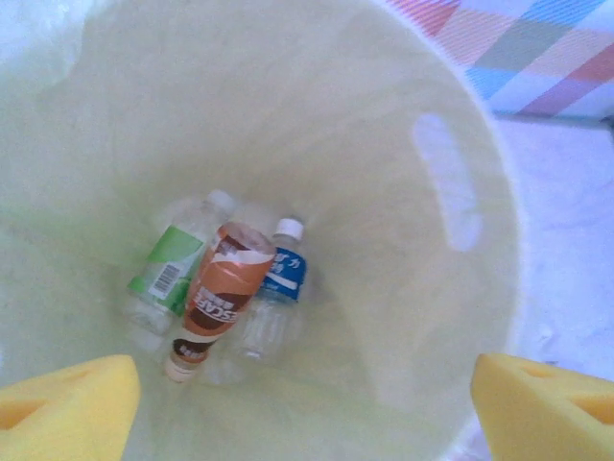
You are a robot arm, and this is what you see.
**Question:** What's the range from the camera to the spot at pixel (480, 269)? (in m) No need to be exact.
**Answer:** 0.20 m

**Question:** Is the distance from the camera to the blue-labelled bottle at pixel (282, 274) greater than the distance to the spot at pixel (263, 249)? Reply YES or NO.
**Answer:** YES

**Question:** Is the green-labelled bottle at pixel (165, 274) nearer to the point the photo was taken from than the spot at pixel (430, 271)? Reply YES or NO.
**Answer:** NO

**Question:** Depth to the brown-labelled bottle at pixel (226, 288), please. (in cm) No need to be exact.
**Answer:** 33 cm

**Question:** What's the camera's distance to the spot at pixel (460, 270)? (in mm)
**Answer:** 216 mm

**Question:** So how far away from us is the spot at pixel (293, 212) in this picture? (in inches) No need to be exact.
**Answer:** 17 in

